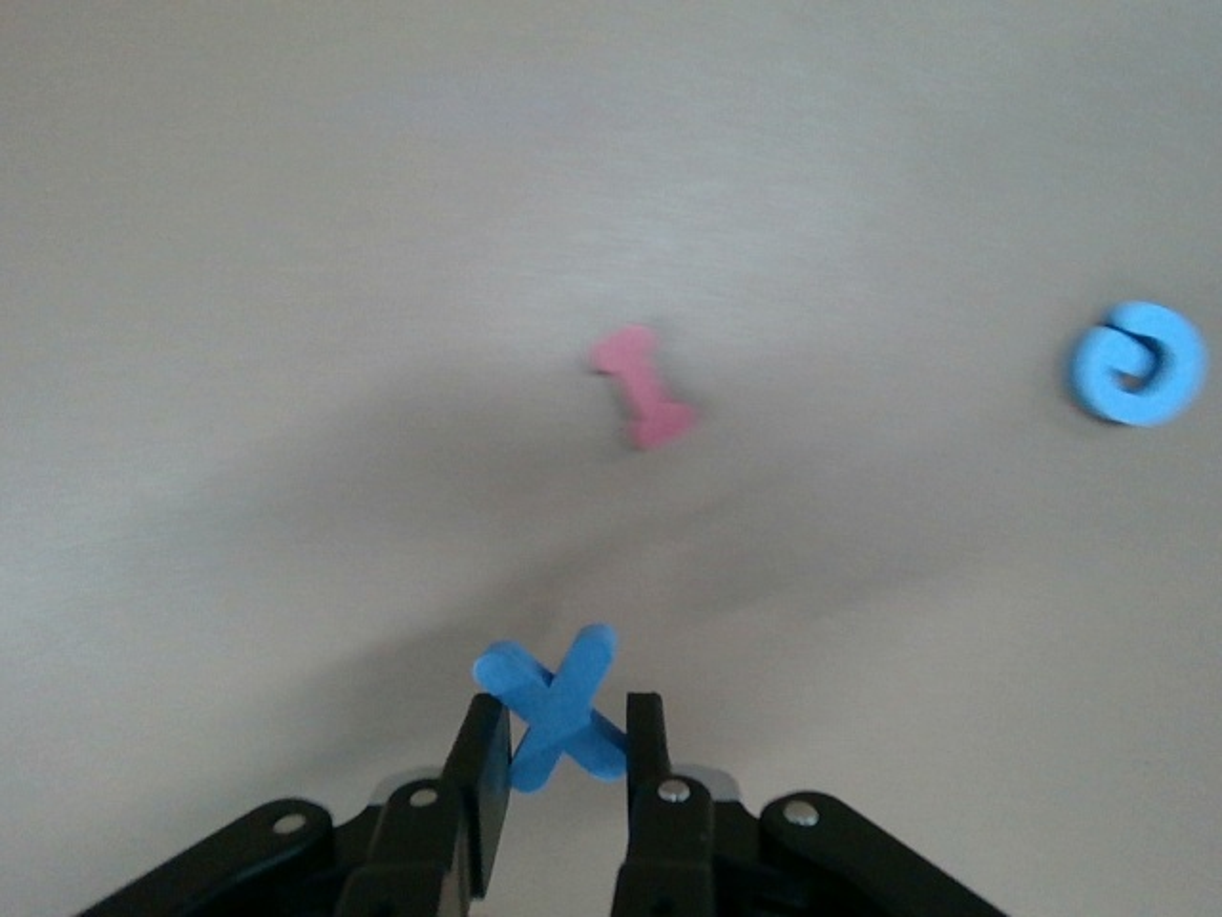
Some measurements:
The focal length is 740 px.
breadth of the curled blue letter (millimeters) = 32
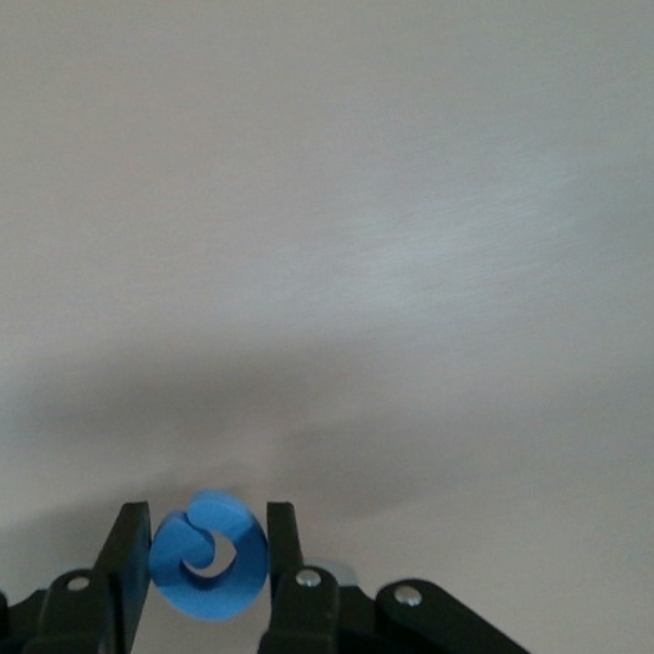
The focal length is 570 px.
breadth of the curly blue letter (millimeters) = 31
